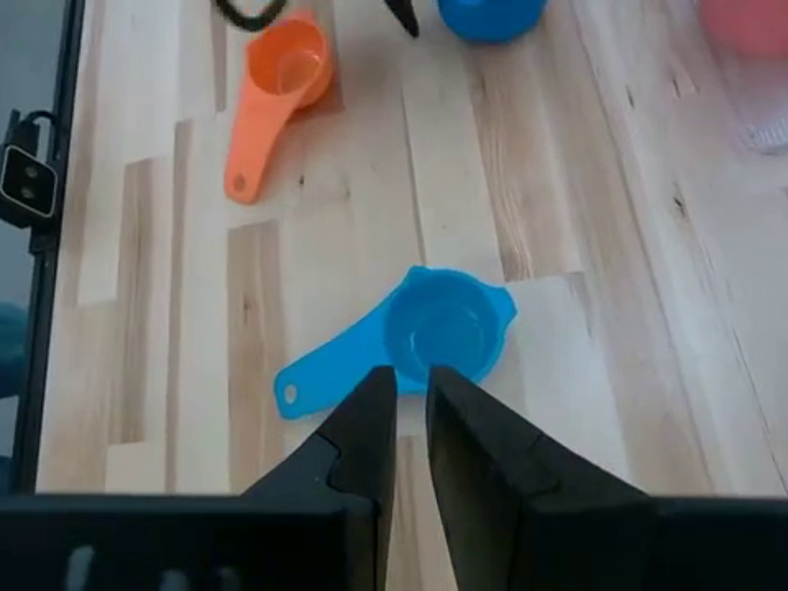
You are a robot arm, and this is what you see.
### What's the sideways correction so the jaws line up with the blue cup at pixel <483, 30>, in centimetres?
right 6.7

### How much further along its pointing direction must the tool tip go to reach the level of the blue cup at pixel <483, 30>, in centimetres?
28.6

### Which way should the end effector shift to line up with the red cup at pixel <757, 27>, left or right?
right

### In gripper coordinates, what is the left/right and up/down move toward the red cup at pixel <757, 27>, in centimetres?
right 20.9 and up 9.5

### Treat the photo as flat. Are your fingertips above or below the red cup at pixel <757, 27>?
below

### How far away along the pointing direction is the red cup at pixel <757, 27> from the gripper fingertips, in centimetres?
23.2

